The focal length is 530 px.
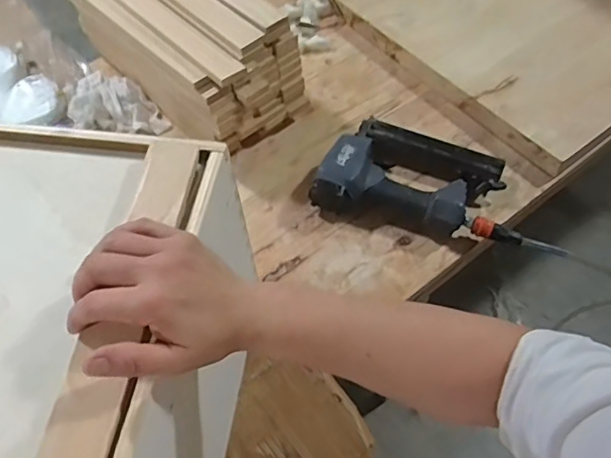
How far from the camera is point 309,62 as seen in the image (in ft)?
2.99

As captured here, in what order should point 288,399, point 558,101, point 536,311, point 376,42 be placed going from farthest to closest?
point 536,311, point 376,42, point 558,101, point 288,399

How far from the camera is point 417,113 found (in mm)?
835

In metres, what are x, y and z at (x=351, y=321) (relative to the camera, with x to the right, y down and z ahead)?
(0.032, 0.065, 0.374)

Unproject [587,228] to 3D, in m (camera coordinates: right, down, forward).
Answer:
(0.848, -0.001, 1.605)

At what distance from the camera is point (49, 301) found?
1.296ft

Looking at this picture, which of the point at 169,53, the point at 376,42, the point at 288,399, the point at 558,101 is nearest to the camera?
the point at 288,399

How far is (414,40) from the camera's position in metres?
0.87

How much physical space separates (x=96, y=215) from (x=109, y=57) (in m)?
0.55

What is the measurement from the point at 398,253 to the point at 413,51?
1.191 ft

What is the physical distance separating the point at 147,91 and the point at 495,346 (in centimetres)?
67.5

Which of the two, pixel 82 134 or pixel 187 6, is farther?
pixel 187 6

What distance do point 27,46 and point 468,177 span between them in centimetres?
79.0

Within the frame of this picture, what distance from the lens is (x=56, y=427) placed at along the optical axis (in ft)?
1.07

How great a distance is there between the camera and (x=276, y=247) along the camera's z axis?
710 mm

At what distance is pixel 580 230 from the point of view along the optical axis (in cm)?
159.1

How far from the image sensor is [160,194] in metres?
0.42

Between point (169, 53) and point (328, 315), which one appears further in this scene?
point (169, 53)

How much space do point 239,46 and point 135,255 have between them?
41.8cm

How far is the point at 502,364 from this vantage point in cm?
36.4

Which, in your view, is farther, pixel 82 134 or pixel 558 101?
pixel 558 101

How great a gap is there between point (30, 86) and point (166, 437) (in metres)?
0.65

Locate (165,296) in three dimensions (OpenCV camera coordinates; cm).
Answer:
(-8.8, 4.2, 33.6)
